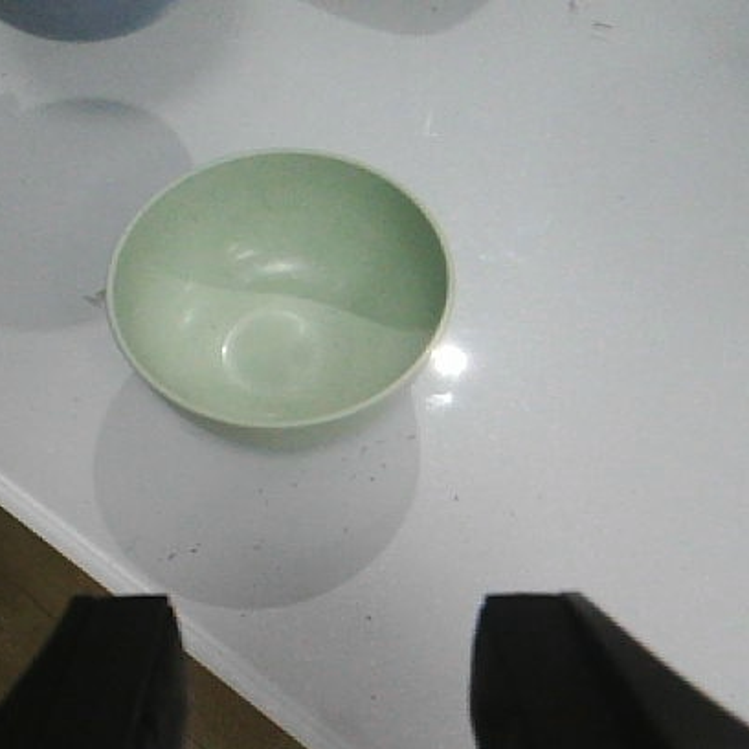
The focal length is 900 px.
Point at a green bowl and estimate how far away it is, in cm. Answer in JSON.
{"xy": [281, 283], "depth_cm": 40.2}
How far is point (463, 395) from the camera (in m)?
0.39
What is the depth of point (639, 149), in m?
0.46
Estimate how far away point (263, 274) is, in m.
0.40
